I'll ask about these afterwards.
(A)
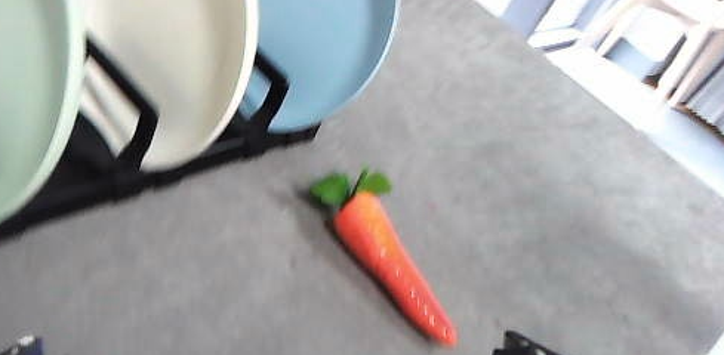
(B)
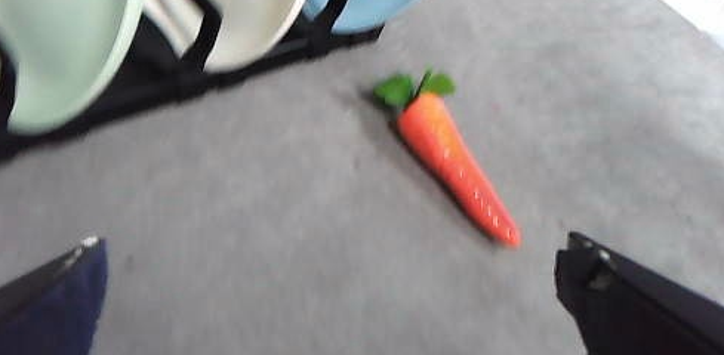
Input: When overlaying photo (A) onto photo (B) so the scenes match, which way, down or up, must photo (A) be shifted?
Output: Up
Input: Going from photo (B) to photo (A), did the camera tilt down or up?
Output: Up
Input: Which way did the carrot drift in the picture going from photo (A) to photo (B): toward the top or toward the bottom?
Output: Toward the top
